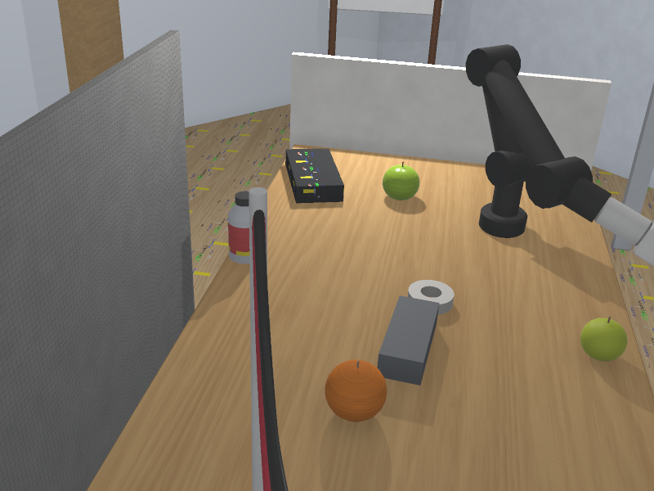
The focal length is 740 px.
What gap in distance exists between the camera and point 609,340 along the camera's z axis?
99.2 cm

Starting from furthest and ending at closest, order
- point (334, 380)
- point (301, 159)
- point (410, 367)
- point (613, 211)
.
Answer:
1. point (301, 159)
2. point (613, 211)
3. point (410, 367)
4. point (334, 380)

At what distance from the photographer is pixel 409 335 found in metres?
0.995

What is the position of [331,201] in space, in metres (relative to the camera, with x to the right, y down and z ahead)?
(0.009, -0.084, 1.426)

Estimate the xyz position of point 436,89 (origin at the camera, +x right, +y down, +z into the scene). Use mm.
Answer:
(232, -329, 1564)

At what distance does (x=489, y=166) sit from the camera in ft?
4.270

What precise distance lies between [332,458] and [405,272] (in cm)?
43.2

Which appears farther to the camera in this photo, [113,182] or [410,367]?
[113,182]

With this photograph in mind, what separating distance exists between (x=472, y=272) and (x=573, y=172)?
25.1 centimetres

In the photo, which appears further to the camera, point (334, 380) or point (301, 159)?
point (301, 159)

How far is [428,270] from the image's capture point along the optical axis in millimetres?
1219

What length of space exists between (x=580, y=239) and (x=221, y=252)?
1.455 meters

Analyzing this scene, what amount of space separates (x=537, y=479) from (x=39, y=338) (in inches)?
31.12

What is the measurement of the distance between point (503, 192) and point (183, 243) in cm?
84.8

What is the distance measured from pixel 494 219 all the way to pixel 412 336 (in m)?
0.409

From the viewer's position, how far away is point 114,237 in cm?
142.3

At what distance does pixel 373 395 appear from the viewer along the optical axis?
2.839ft

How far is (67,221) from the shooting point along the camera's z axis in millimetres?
1230

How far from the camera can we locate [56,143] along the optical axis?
116.5 centimetres

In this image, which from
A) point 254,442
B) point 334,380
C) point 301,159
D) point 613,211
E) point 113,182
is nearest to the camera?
point 254,442

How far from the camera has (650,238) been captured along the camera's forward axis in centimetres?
100.9

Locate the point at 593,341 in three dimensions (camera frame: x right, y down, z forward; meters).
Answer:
(0.360, 0.130, 1.000)
